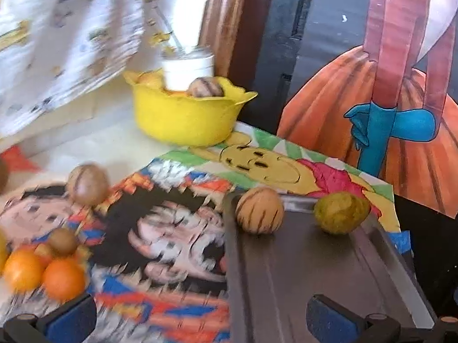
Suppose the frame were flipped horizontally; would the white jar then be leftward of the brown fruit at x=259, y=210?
No
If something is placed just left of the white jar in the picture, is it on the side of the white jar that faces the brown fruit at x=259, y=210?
No
